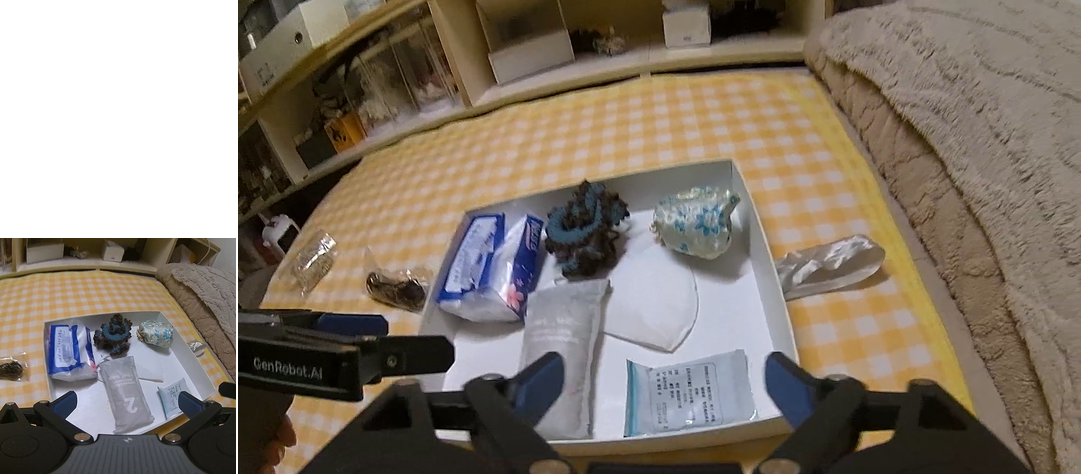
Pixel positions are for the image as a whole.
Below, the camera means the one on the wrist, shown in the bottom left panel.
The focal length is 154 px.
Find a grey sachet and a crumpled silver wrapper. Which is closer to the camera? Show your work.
Grey sachet: at (128, 396), depth ≈ 27.3 cm
Crumpled silver wrapper: at (196, 346), depth ≈ 43.7 cm
Depths: 27.3 < 43.7
Closer to the camera: grey sachet
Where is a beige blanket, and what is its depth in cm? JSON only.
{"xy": [231, 313], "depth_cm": 42.3}
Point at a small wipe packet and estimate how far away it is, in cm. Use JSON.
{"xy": [171, 398], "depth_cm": 30.4}
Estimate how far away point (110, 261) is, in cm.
63.1
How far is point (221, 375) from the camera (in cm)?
41.6
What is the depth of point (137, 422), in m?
0.253
